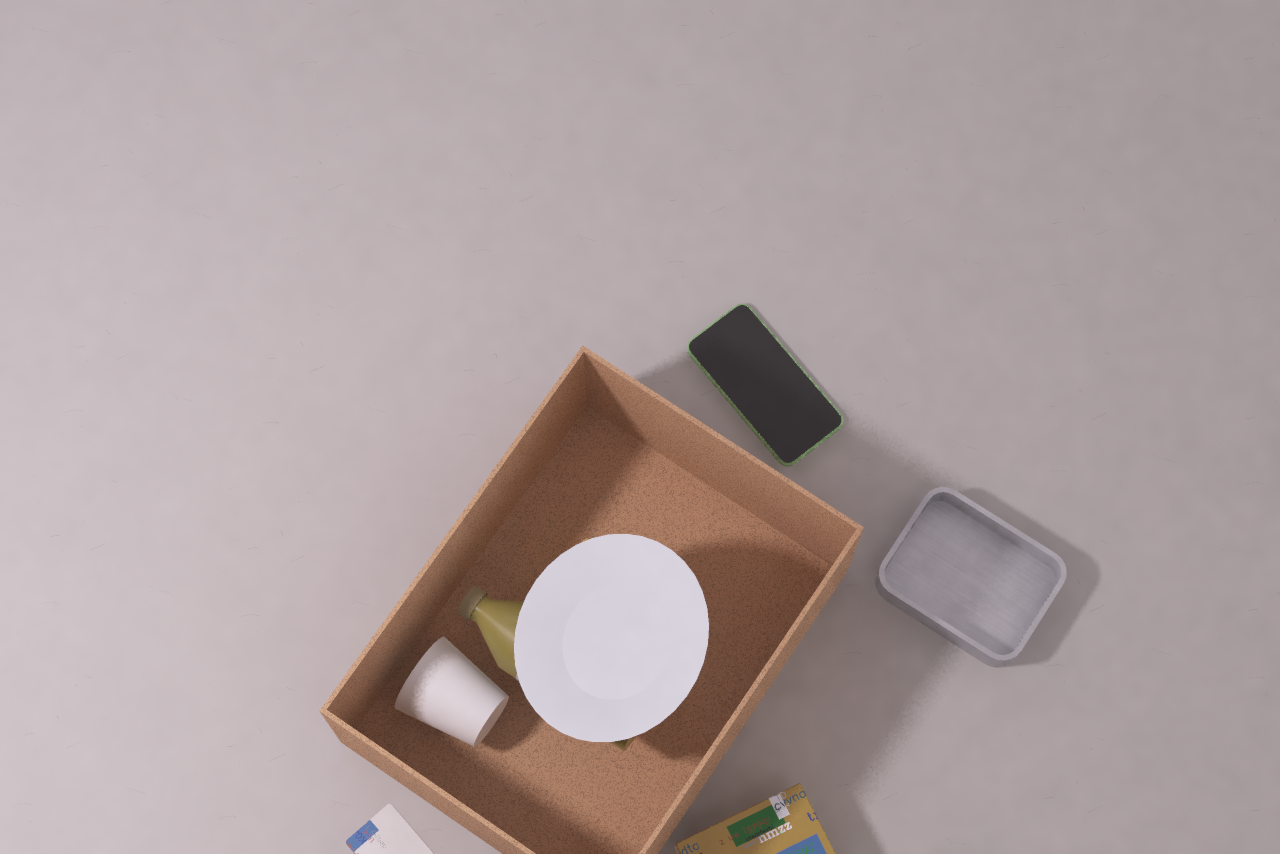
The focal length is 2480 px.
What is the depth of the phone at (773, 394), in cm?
241.8
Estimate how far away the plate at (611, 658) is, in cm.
221.6
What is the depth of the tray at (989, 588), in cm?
231.4
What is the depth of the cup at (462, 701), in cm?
222.2
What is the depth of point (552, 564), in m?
2.22
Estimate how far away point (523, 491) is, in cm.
234.9
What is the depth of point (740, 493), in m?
2.32
